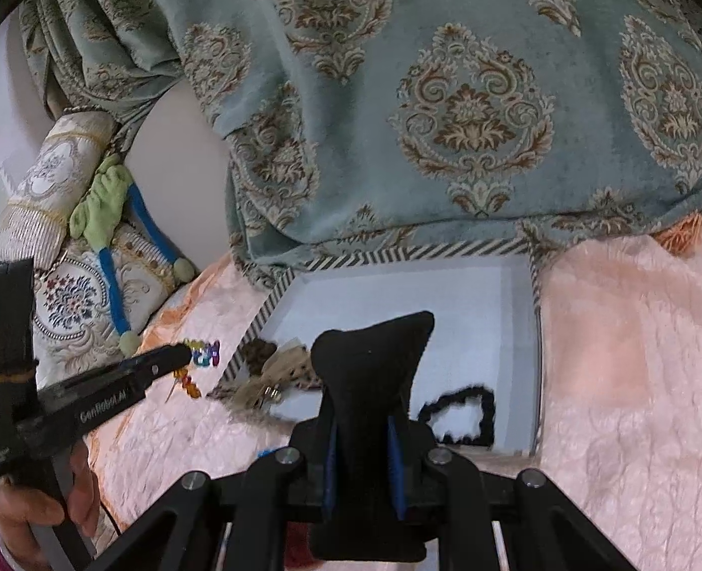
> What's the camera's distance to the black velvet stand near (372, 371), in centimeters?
10.5
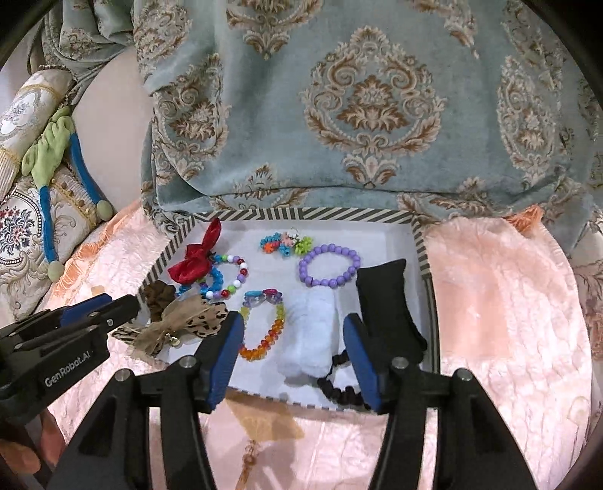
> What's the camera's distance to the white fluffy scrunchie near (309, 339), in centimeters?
17.0
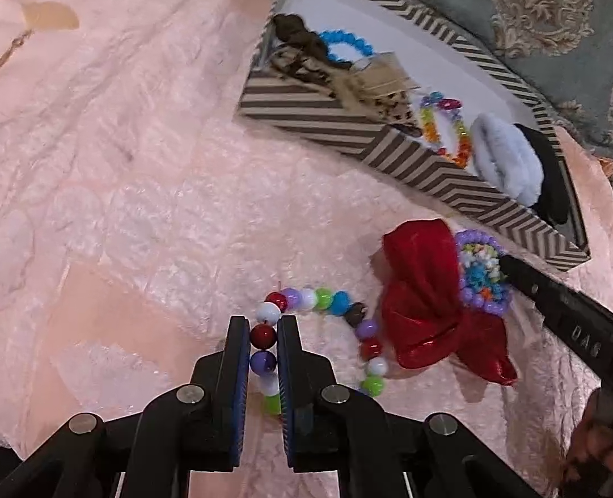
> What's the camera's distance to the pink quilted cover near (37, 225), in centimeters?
11.5
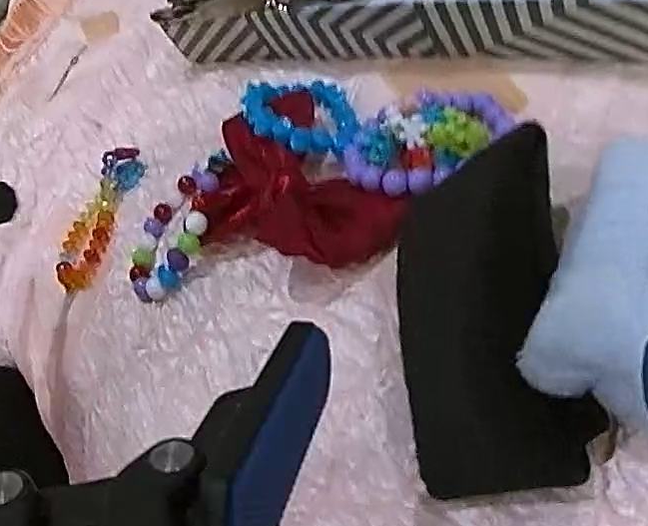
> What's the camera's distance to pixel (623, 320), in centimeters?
12.5
